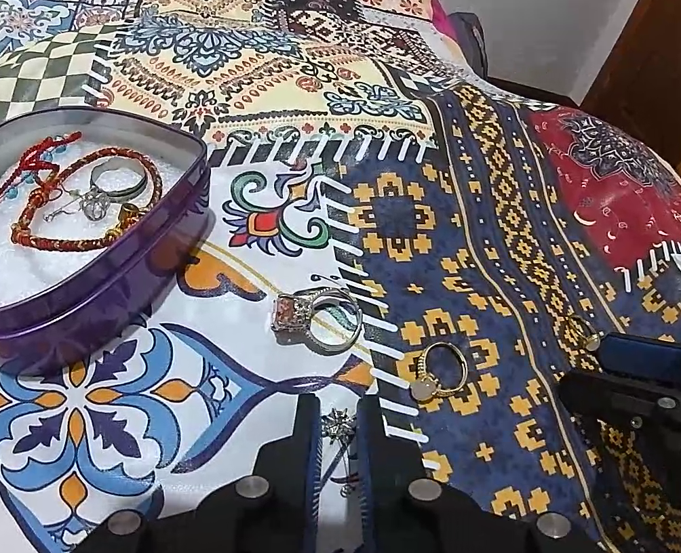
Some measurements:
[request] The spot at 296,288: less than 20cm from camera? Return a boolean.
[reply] true
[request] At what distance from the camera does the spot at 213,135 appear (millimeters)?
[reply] Maybe 175mm.
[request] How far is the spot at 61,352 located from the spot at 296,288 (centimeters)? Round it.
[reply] 8cm
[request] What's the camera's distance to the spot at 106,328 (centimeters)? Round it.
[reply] 11cm or so.
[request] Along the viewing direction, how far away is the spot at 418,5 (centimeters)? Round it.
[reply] Depth: 60cm.
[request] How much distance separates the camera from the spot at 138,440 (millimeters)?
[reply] 99mm or so.
